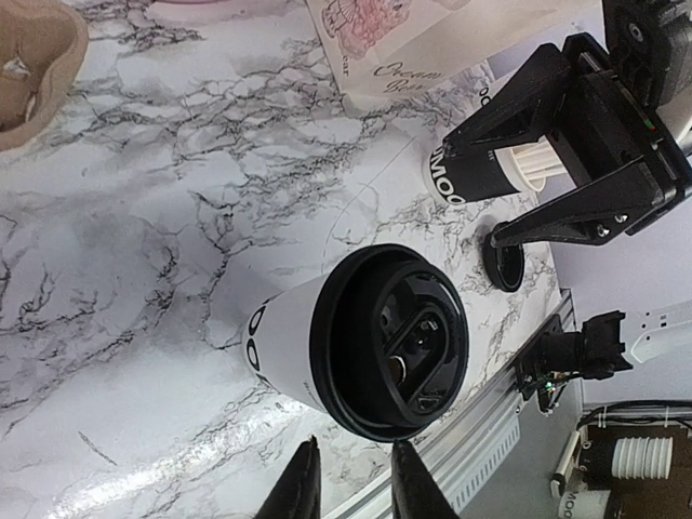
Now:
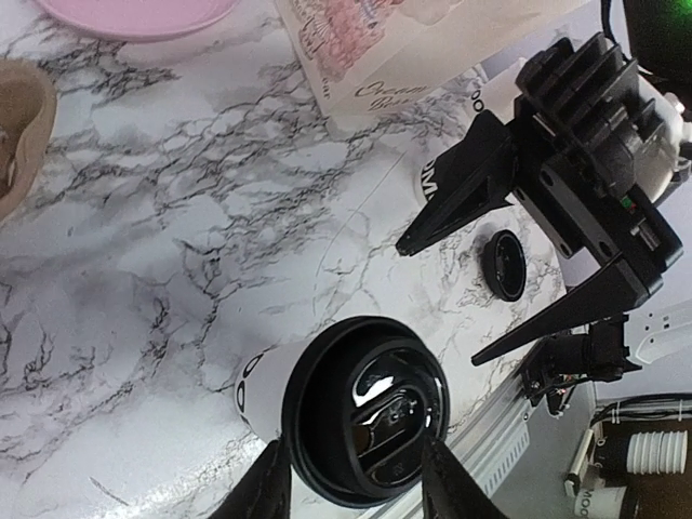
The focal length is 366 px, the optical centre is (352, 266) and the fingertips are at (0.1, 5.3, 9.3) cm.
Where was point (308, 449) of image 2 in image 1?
[340, 383]
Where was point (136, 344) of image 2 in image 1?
[141, 292]
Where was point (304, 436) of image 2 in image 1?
[335, 366]
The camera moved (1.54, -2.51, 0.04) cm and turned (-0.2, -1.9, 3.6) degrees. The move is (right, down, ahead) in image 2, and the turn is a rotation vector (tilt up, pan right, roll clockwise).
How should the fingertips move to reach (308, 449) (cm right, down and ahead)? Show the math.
Match in image 1: (340, 383)
Lens distortion: too large to triangulate
Estimated depth: about 12.6 cm
Right of the camera: about -1.7 cm
Down from the camera: about 6.9 cm
Offset = (right, down, depth) - fingertips = (-1.7, 6.9, 12.6) - (0.1, 5.3, 9.3) = (-1.8, 1.6, 3.3) cm
Between the fingers? no
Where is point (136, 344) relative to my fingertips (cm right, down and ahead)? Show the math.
Match in image 1: (141, 292)
Lens distortion: too large to triangulate
Estimated depth: about 19.1 cm
Right of the camera: about -13.0 cm
Down from the camera: about 4.7 cm
Offset = (right, down, depth) - fingertips = (-13.0, 4.7, 19.1) - (0.1, 5.3, 9.3) = (-13.1, -0.6, 9.8) cm
Between the fingers? no
